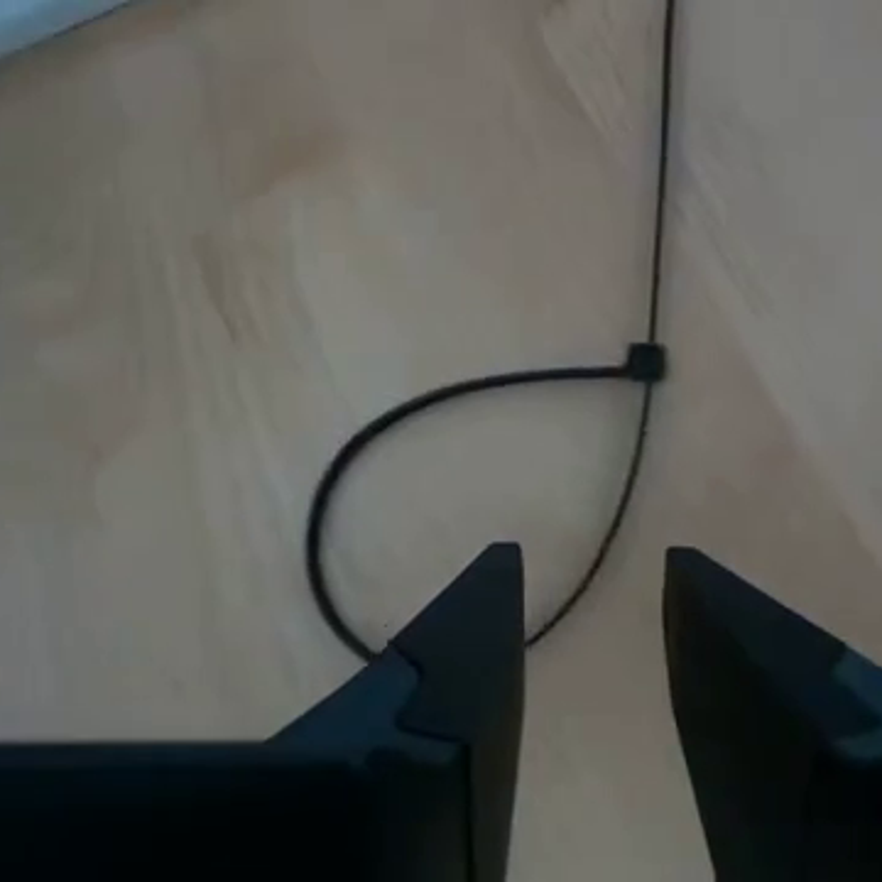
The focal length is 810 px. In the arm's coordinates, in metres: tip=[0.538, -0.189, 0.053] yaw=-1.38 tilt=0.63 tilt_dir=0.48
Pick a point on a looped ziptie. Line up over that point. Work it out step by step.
Looped ziptie: at (454, 466)
Going straight down, the gripper lands at: (609, 597)
Error right in the image ≈ -0.030 m
Error up in the image ≈ 0.026 m
Image right, in the arm's axes = (cos(yaw), sin(yaw)) = (cos(-1.38), sin(-1.38)) = (0.190, -0.982)
Image up, in the arm's axes = (-sin(yaw), cos(yaw)) = (0.982, 0.190)
Move = error right × image right + error up × image up = -0.030 × (0.190, -0.982) + 0.026 × (0.982, 0.190) = (0.020, 0.034) m
Target = tip + move = (0.538, -0.189) + (0.020, 0.034) = (0.558, -0.155) m
Length of the move = √(0.020² + 0.034²) = 0.039 m
Lined up already (within 0.02 m)? 0.039 ≥ 0.02, so no
